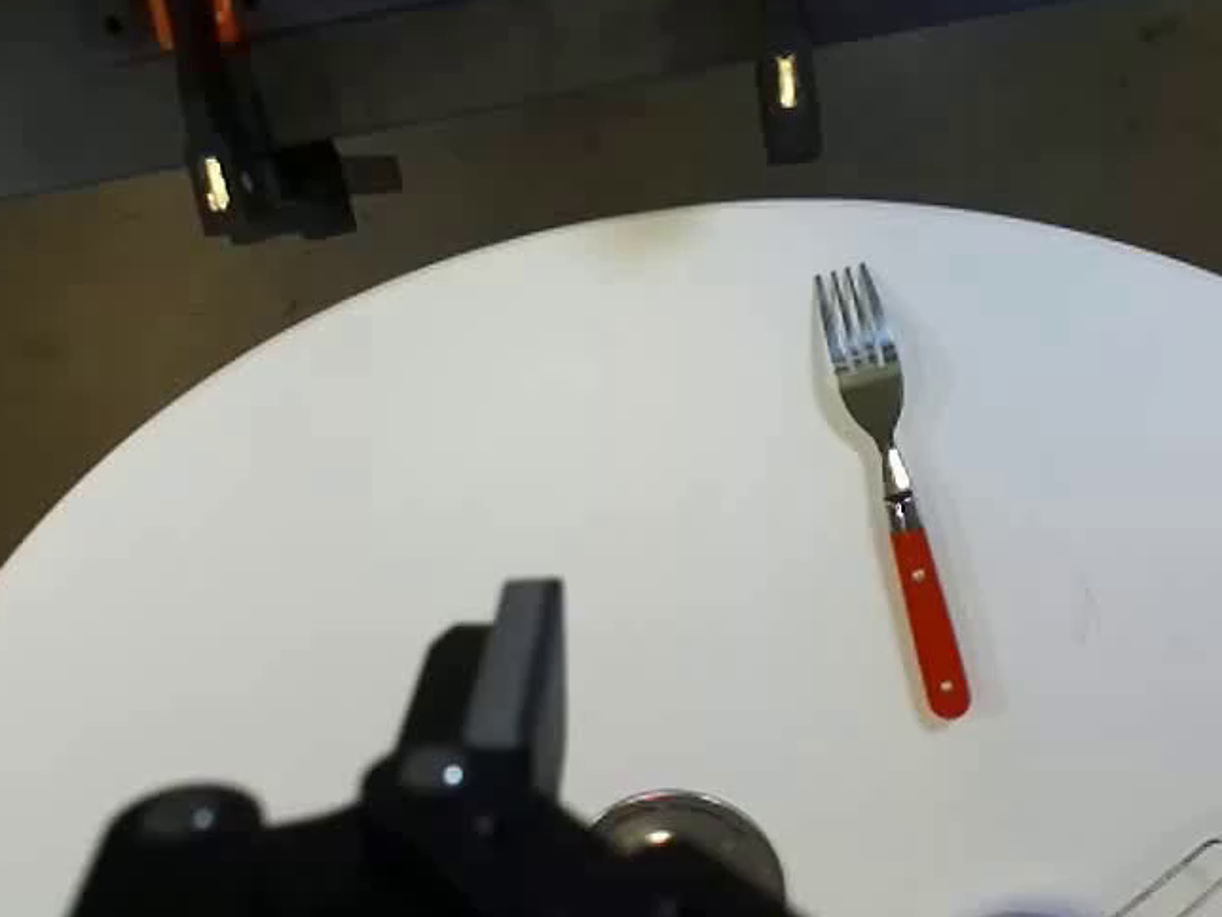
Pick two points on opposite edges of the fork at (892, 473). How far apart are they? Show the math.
Real size ≈ 19.2 cm
Endpoints: (842, 270), (953, 718)
Size in pixels = √((953 − 842)² + (718 − 270)²) = 462 px
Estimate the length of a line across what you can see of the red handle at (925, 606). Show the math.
Real size ≈ 8.4 cm
Endpoints: (906, 530), (953, 718)
Size in pixels = √((953 − 906)² + (718 − 530)²) = 194 px
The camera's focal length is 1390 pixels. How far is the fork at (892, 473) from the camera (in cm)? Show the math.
Depth = focal length × real size ÷ size in pixels = 1390 × 19.2 ÷ 462 = 57.8 cm
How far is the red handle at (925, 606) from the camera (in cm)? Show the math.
Depth = focal length × real size ÷ size in pixels = 1390 × 8.4 ÷ 194 = 60.2 cm
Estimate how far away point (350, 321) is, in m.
0.585
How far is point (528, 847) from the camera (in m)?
0.106
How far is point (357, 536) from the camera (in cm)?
59.7
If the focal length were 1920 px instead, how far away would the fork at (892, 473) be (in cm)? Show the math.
Depth = focal length × real size ÷ size in pixels = 1920 × 19.2 ÷ 462 = 79.8 cm
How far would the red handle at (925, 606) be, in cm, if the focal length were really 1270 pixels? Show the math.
Depth = focal length × real size ÷ size in pixels = 1270 × 8.4 ÷ 194 = 55.0 cm
